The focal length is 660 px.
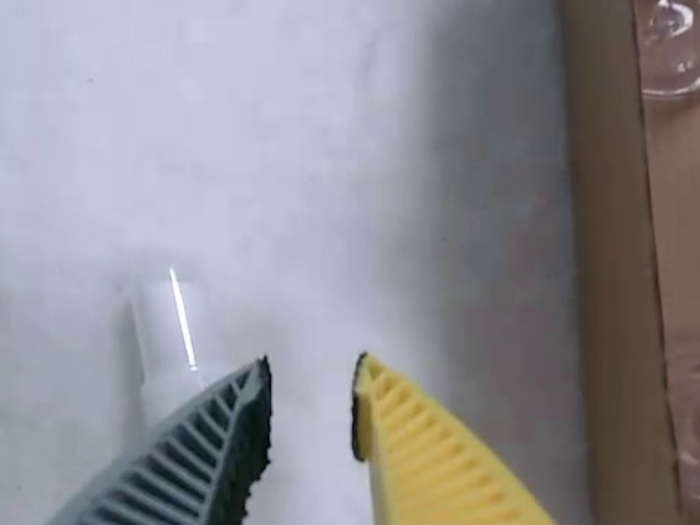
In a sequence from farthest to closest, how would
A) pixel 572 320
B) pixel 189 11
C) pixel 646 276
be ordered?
pixel 189 11 > pixel 572 320 > pixel 646 276

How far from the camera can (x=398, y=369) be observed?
0.159 metres

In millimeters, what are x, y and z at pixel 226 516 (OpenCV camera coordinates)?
(-18, 36, 93)

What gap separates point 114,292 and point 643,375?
0.396 feet

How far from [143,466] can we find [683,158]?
0.139 m

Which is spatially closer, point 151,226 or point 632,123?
point 632,123

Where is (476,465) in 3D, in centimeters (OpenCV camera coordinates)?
(2.0, 3.2, 10.5)

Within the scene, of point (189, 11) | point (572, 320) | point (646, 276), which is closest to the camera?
point (646, 276)

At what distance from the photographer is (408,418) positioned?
11.6 centimetres

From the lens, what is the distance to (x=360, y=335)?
160 millimetres

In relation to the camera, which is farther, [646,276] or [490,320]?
[490,320]

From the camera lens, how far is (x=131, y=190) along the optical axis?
170mm

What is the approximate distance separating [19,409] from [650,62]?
176mm

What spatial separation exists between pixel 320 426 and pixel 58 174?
0.308 feet

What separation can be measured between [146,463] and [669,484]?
0.080m

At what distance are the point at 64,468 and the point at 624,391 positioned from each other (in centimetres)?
12.7

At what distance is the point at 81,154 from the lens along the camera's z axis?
6.80 inches

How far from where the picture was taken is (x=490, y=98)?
17.0cm

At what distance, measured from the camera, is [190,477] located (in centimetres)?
9.4

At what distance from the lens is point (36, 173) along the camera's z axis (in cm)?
17.2

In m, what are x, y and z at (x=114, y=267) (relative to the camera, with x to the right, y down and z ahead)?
(-0.060, 0.001, 0.167)

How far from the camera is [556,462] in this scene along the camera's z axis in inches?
6.01

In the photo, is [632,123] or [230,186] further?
[230,186]
